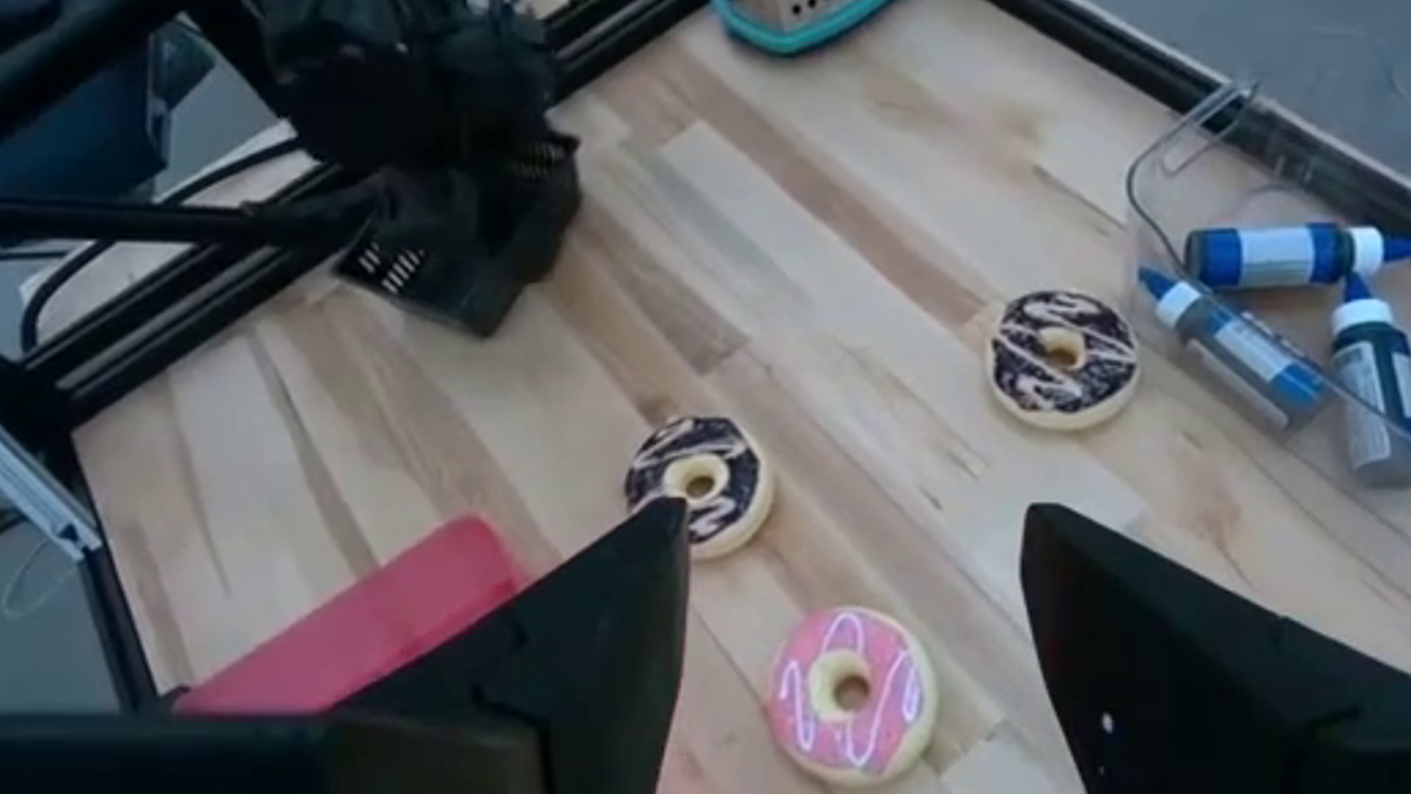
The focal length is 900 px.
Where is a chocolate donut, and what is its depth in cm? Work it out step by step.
Location: (1063, 355)
Edges: (989, 361), (1137, 361)
Size in the image = 1137 - 989 = 148 px
Physical size ≈ 7.9 cm
Distance from the camera = focal length * physical size / size in the image = 900 * 7.9 / 148 = 48.0 cm
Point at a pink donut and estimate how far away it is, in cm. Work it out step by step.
Location: (857, 748)
Edges: (850, 608), (850, 784)
Size in the image = 784 - 608 = 176 px
Physical size ≈ 8.0 cm
Distance from the camera = focal length * physical size / size in the image = 900 * 8.0 / 176 = 40.9 cm
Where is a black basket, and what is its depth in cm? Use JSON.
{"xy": [459, 281], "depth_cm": 58.4}
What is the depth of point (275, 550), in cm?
55.4
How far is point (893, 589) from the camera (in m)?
0.473
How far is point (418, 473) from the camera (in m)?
0.564
